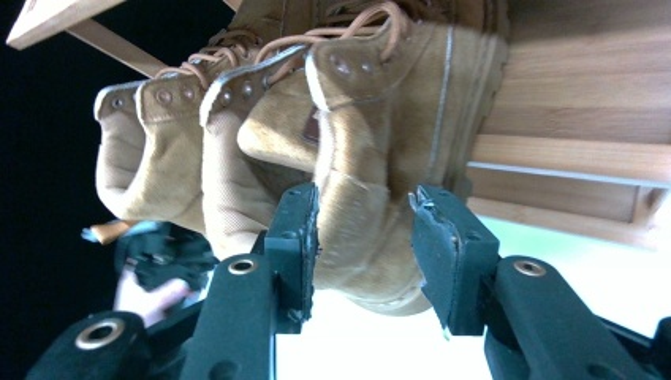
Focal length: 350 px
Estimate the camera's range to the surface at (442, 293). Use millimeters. 81 mm
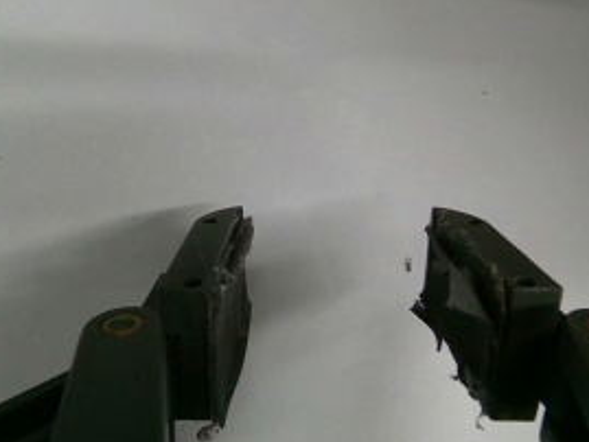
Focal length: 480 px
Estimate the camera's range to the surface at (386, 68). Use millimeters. 170 mm
